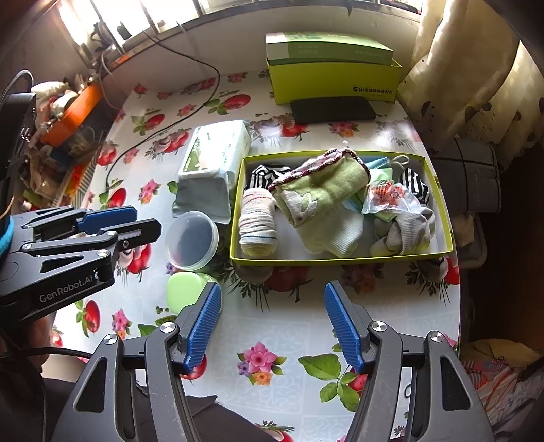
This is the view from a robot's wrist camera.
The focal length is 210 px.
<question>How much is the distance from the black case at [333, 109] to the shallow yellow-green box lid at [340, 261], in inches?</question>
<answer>The distance is about 11.6 inches.</answer>
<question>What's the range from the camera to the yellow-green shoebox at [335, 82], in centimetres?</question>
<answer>I'd estimate 32.3 centimetres.</answer>
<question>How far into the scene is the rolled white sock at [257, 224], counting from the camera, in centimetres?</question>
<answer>It's about 23.4 centimetres away.</answer>
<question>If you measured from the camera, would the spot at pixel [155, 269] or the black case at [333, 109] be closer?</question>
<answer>Closer: the spot at pixel [155, 269]</answer>
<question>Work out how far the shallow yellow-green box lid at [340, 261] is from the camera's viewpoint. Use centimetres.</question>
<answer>About 21.6 centimetres.</answer>
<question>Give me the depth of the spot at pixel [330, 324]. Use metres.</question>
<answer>Roughly 0.220 metres.</answer>
